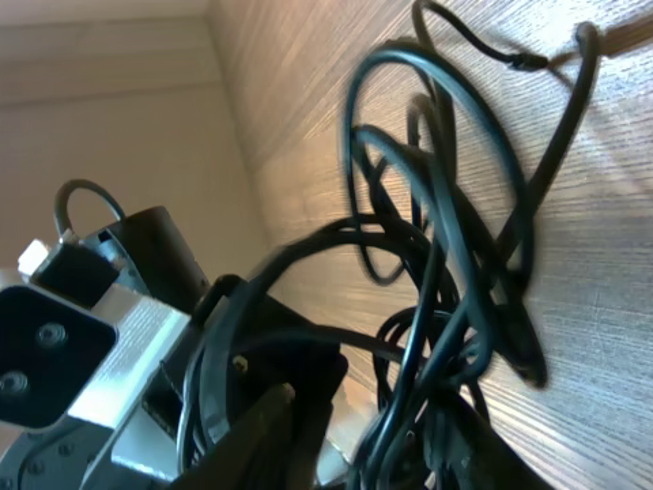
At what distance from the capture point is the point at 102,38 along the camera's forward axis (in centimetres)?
72.4

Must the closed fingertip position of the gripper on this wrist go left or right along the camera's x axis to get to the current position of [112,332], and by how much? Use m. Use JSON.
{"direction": "left", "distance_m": 0.086}

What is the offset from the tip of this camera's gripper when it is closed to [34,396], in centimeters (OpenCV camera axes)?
(-10.6, 1.7, 6.3)

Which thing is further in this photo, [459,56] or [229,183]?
[229,183]

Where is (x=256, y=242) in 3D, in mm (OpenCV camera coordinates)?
(-124, -4, 814)

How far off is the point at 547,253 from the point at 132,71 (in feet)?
2.389

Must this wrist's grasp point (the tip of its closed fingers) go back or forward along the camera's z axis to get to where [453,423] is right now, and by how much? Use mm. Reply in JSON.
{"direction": "back", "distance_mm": 21}

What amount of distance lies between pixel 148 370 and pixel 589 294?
0.202 meters

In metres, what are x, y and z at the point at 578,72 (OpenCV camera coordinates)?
(0.109, -0.075, 0.181)

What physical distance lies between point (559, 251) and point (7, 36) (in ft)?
2.666

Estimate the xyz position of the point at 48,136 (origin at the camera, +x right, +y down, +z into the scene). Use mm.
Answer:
(-421, -165, 705)

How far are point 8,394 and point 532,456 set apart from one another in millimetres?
291

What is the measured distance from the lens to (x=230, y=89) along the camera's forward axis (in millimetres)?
757

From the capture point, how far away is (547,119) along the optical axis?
0.203 meters

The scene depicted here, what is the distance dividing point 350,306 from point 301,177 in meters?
0.169

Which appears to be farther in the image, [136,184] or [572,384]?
[136,184]

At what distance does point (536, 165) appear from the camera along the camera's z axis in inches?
8.46

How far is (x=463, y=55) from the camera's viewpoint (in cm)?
24.3

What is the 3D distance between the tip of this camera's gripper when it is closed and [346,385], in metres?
0.563

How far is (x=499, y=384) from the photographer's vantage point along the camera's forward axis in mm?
295

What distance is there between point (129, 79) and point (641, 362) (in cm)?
78.6

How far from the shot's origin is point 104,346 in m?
0.167

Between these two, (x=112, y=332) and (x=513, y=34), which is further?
(x=513, y=34)

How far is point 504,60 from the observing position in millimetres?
215

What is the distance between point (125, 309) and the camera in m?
0.174

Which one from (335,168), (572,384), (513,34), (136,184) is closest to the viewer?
(513,34)

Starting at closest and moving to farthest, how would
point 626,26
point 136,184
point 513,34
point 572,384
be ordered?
point 626,26
point 513,34
point 572,384
point 136,184
